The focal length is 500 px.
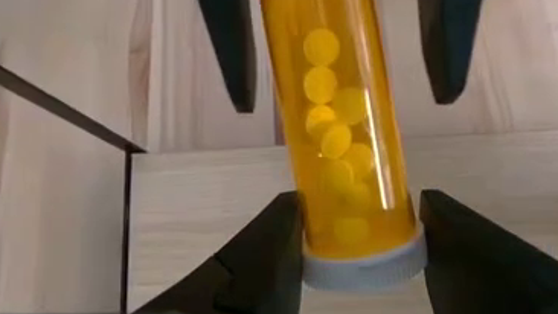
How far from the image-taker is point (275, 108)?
339mm

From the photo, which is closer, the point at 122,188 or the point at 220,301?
the point at 220,301

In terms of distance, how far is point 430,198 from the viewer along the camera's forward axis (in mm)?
98

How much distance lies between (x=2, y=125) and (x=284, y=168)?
19.6 centimetres

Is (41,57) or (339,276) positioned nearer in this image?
(339,276)

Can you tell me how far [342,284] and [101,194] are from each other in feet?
0.868

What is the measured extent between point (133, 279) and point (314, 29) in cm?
22.0

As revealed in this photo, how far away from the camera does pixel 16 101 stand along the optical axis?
0.345 meters

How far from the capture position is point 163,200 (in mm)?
285

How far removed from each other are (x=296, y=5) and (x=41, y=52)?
0.308m

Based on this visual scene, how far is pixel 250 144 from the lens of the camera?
33.4 cm

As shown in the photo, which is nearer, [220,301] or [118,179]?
[220,301]

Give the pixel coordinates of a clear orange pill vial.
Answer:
[336, 104]

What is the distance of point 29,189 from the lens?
33.0cm

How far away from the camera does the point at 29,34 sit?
0.354 m

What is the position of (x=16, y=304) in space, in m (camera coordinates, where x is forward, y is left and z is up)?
(0.314, 0.157, -0.088)

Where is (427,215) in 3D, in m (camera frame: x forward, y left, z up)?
(0.093, -0.029, -0.011)

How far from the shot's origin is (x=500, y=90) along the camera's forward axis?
342 millimetres
